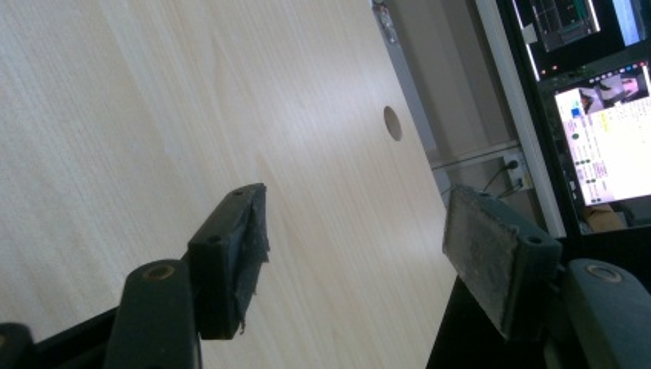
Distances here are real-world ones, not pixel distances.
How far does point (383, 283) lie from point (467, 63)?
53.40 inches

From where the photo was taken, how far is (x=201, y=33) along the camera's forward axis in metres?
0.23

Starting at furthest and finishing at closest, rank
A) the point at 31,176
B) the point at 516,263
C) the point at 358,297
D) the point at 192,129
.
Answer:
the point at 358,297, the point at 192,129, the point at 31,176, the point at 516,263

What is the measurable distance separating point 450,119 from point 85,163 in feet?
5.03

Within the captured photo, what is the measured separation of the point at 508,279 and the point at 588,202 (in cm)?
163.8

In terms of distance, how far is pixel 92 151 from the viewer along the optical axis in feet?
0.51

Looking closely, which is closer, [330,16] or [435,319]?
[330,16]

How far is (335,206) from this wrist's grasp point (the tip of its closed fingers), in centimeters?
19.4

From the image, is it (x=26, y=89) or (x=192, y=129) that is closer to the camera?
(x=26, y=89)

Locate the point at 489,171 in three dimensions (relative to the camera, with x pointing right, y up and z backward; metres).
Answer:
(0.717, 0.056, -1.453)

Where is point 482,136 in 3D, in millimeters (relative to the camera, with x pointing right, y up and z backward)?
(674, 206, -1421)

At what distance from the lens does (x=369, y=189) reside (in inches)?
14.40

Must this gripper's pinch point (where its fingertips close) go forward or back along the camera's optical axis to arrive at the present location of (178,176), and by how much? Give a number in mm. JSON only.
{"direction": "forward", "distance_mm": 76}

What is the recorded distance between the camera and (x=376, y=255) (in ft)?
1.14

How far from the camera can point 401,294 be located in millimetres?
371

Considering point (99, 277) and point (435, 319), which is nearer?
point (99, 277)

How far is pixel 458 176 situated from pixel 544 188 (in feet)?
1.49

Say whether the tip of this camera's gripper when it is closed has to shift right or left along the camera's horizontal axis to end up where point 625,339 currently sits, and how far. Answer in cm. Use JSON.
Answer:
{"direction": "right", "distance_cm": 3.6}

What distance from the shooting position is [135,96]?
17.9cm

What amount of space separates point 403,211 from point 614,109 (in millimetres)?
1355

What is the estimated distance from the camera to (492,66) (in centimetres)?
135.0

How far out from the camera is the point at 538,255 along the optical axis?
0.07m

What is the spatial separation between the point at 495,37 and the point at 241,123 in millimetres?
1281

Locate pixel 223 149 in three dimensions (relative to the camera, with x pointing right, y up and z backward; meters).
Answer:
(-0.066, 0.022, -0.219)

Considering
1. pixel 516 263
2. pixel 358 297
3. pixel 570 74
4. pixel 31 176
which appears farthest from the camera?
pixel 570 74

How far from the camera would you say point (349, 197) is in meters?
0.33

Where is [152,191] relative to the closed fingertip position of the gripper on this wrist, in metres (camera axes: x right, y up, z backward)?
(-0.099, 0.003, -0.062)
